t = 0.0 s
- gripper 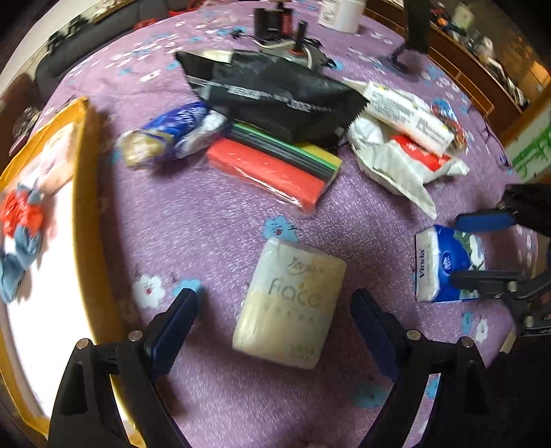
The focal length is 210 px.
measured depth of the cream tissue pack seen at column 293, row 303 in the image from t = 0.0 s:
10.2 centimeters
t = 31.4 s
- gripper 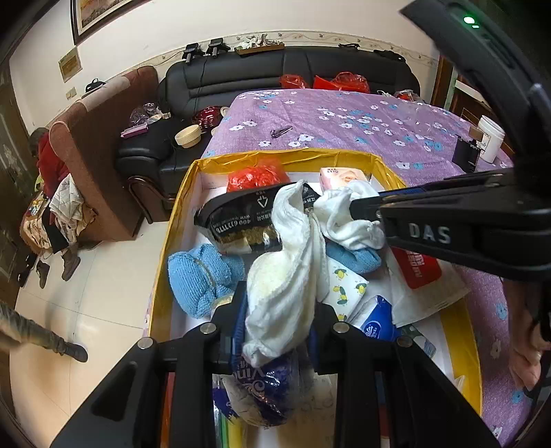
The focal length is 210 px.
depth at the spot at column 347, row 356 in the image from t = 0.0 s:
11.2 centimeters
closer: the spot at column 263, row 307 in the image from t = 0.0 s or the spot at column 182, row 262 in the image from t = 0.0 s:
the spot at column 263, row 307 in the image from t = 0.0 s
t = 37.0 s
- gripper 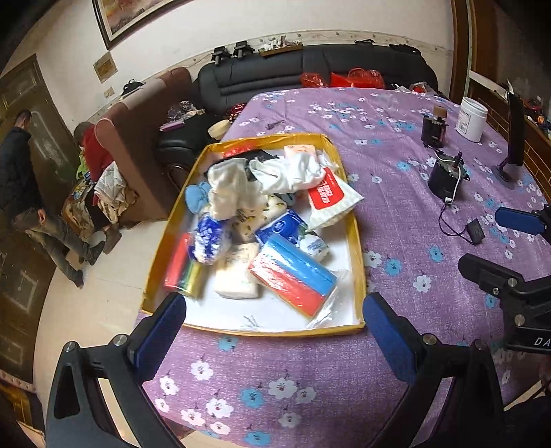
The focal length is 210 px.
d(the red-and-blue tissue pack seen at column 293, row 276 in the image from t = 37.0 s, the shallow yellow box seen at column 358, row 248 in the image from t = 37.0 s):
7.3 centimeters
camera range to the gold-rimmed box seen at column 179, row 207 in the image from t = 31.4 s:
17.7 centimeters
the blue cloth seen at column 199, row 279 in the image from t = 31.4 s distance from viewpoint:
13.4 centimeters
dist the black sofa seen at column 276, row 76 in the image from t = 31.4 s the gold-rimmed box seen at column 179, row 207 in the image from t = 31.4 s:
132.0 centimeters
